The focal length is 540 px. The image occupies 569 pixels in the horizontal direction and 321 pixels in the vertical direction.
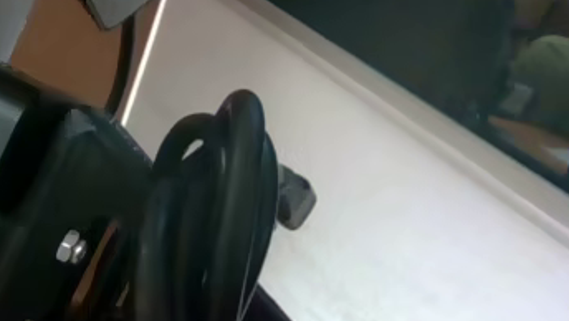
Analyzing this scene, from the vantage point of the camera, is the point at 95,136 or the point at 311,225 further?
the point at 311,225

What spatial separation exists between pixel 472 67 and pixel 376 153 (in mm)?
170

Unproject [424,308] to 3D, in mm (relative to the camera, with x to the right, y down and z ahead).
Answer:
(160, 174, 650)

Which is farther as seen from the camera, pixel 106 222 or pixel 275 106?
pixel 275 106

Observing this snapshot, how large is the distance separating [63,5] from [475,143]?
0.71m

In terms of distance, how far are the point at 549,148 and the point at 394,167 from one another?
0.16m

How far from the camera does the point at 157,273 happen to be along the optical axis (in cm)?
7.8

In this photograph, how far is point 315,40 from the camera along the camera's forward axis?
0.81 meters

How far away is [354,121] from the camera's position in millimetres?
729

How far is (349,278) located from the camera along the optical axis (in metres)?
0.72

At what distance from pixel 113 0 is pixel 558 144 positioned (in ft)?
1.99

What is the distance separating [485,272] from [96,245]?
56.4 cm

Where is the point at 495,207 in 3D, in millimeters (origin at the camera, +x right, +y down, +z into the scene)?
(216, 51, 601)

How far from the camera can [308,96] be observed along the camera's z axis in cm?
78.5

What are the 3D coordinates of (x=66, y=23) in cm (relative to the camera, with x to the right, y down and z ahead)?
(-39.4, -24.9, 94.3)

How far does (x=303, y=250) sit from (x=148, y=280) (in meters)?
0.71

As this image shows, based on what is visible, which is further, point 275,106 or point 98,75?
point 98,75

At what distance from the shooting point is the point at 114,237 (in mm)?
111

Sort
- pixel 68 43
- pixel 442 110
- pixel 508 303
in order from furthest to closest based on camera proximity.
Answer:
pixel 68 43 → pixel 442 110 → pixel 508 303

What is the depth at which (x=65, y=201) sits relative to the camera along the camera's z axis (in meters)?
0.10

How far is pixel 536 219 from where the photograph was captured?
1.893 ft

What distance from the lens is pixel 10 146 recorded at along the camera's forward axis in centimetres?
8.3

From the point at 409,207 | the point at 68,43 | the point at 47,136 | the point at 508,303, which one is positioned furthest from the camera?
the point at 68,43
